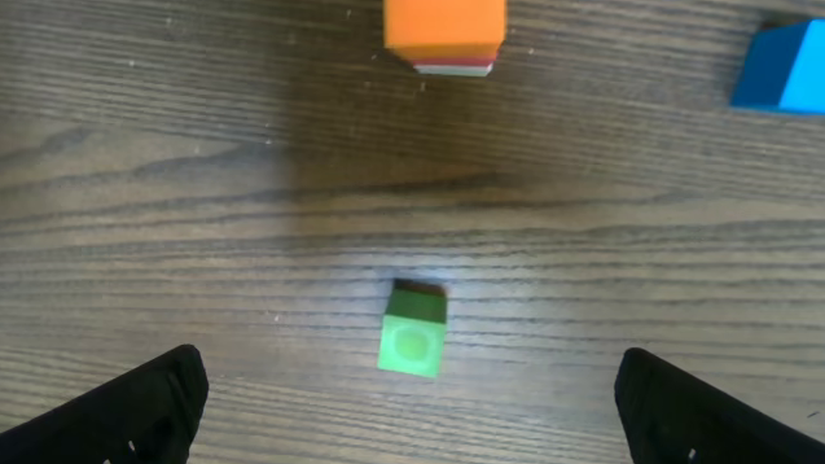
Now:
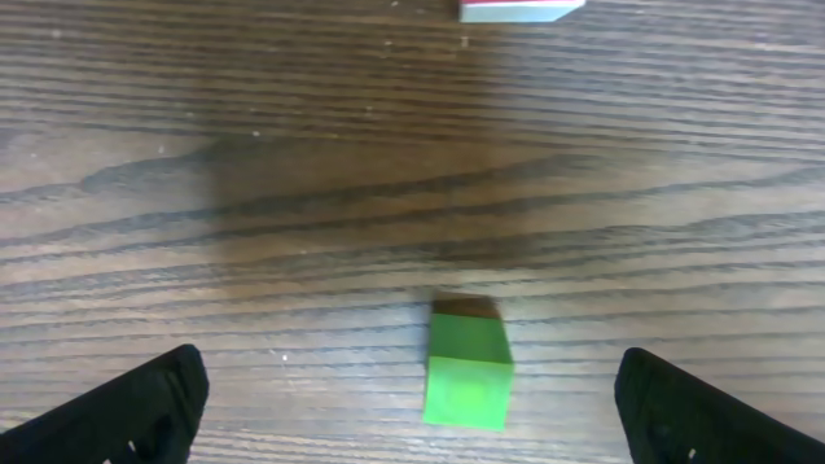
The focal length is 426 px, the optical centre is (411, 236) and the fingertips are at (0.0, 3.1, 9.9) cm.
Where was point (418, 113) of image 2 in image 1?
[387, 135]
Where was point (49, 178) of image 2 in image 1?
[111, 166]
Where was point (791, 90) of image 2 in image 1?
[655, 135]
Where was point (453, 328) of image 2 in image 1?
[407, 300]
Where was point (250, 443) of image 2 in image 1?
[243, 390]
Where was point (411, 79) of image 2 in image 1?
[383, 111]
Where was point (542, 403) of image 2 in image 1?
[477, 369]
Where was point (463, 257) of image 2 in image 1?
[418, 245]
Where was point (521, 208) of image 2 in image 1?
[462, 209]
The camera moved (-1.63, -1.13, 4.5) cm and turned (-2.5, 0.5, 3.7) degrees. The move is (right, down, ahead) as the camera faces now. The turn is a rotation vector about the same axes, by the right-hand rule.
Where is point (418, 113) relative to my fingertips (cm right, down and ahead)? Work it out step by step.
In image 1: (387, 135)
Lens distortion: small
With the camera's turn undone = (387, 135) rotated by (2.5, -0.5, -3.7) degrees = (376, 117)
Disparity in x = 376 - 418 = -42 px
Pixels from centre = 376 - 411 = -35 px
Depth = (focal length * move right - pixels from centre * move ahead) / disparity = (426 * (-1.63) - (-35) * 4.5) / (-42) = (-694.38 - (-157.5)) / (-42) = -536.88 / (-42) = 12.8 cm
Right of the camera = (x - centre x) * depth / focal length = (418 - 411) * 12.8 / 426 = 0.2 cm
Down from the camera = (y - centre y) * depth / focal length = (113 - 236) * 12.8 / 426 = -3.7 cm
Offset = (right, down, depth) - fingertips = (0.2, -3.7, 12.8) - (0.0, 3.1, 9.9) = (0.2, -6.8, 2.9) cm
Between the fingers? no
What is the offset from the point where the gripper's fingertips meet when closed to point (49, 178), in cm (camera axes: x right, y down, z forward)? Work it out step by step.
In image 1: (111, 166)
Lens distortion: small
With the camera's turn undone = (111, 166) rotated by (2.5, -0.5, -3.7) degrees = (99, 166)
Disparity in x = 99 - 49 = 50 px
Pixels from centre = 99 - 411 = -312 px
Depth = (focal length * move right - pixels from centre * move ahead) / disparity = (426 * (-1.63) - (-312) * 4.5) / 50 = (-694.38 - (-1404)) / 50 = 709.62 / 50 = 14.2 cm
Right of the camera = (x - centre x) * depth / focal length = (49 - 411) * 14.2 / 426 = -12.1 cm
Down from the camera = (y - centre y) * depth / focal length = (178 - 236) * 14.2 / 426 = -1.9 cm
Offset = (right, down, depth) - fingertips = (-12.1, -1.9, 14.2) - (0.0, 3.1, 9.9) = (-12.1, -5.0, 4.3) cm
Between the fingers? no
